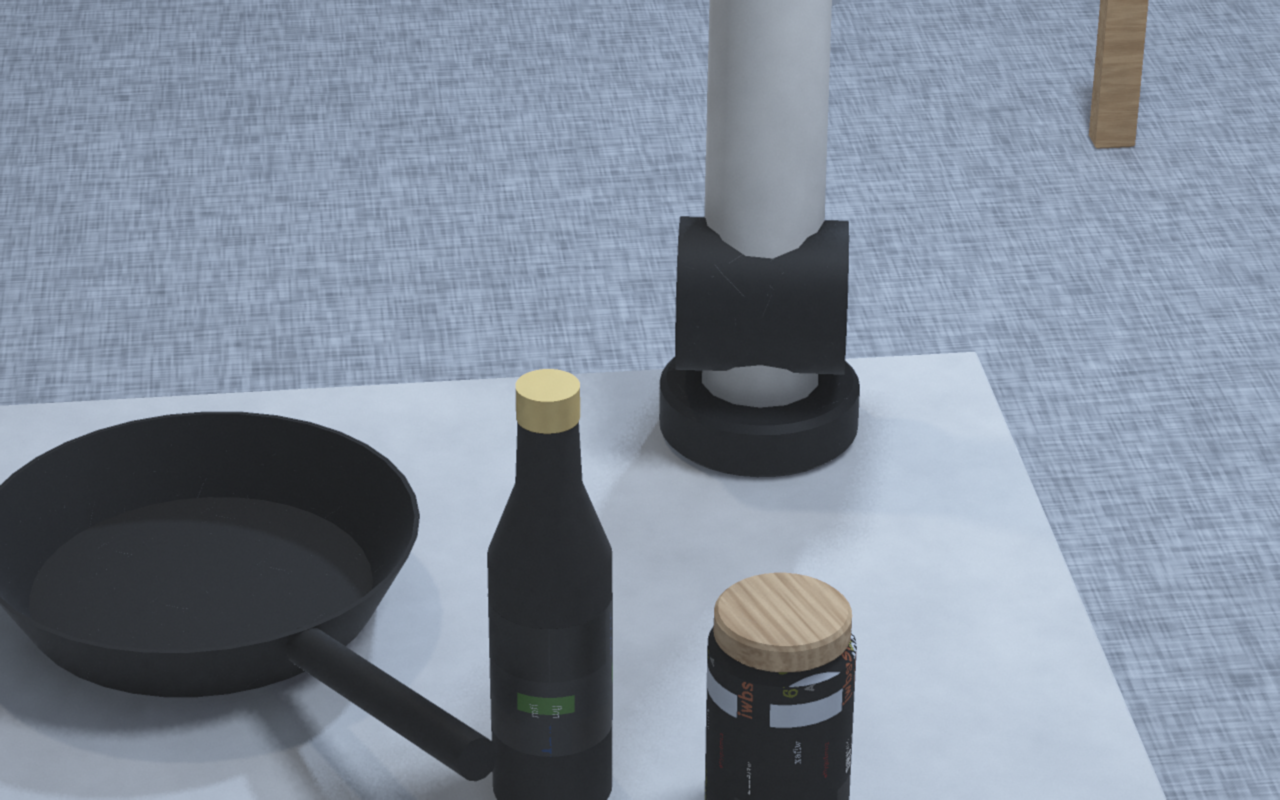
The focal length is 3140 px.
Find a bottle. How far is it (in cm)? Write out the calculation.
Pixel: (550, 611)
Edge pixels: (488, 584), (612, 584)
Span in pixels = 612 - 488 = 124 px
True span ~ 5.9 cm
Distance from the camera = focal length * true span / span in pixels = 3140 * 5.9 / 124 = 149.4 cm
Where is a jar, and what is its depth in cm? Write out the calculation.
Pixel: (780, 691)
Edge pixels: (707, 685), (854, 688)
Span in pixels = sqrt((854 - 707)**2 + (688 - 685)**2) = 147 px
True span ~ 7.0 cm
Distance from the camera = focal length * true span / span in pixels = 3140 * 7.0 / 147 = 149.5 cm
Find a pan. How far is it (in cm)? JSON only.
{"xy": [219, 563], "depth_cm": 173.2}
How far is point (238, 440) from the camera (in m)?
1.790
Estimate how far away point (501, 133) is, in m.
4.013
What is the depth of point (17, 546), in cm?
171.5
